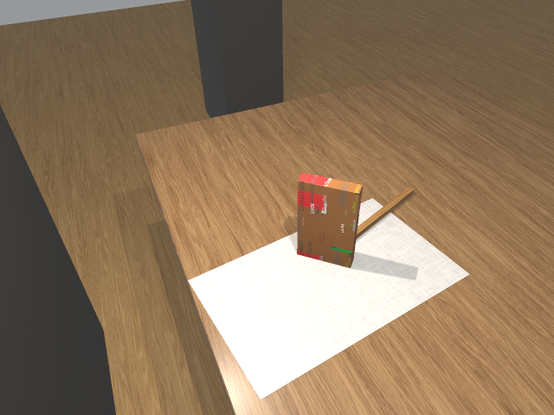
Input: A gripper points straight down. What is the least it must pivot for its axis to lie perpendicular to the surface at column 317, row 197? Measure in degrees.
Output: 90 deg
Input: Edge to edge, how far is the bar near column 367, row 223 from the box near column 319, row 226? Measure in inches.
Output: 1.7in
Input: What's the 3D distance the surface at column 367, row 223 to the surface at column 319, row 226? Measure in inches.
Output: 5.8in
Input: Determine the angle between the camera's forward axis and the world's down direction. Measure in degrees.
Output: 50 deg
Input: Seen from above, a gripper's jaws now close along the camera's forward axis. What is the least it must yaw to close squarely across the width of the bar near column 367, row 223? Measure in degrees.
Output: 44 deg
